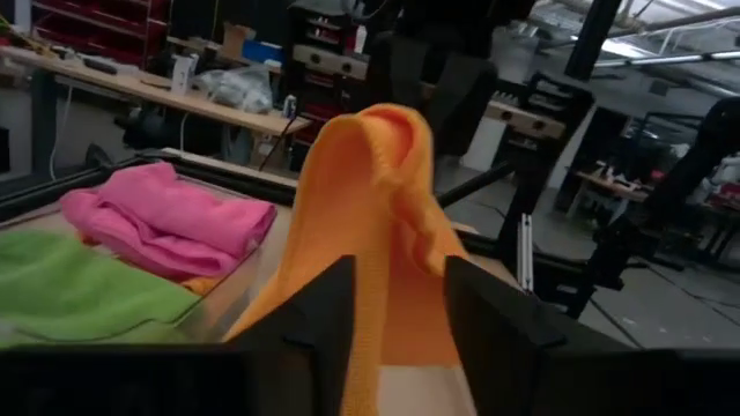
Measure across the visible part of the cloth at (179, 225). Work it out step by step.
True span ≈ 16.5 cm
Edges: (86, 189), (250, 253)
Span in pixels = √((250 - 86)² + (253 - 189)²) = 176 px
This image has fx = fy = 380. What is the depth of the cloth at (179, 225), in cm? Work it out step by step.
Depth = focal length × true span / span in pixels = 380 × 16.5 / 176 = 35.6 cm
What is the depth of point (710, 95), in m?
4.650
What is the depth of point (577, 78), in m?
0.666
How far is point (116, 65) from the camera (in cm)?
222.1
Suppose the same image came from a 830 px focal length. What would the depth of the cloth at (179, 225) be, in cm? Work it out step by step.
Depth = focal length × true span / span in pixels = 830 × 16.5 / 176 = 77.8 cm
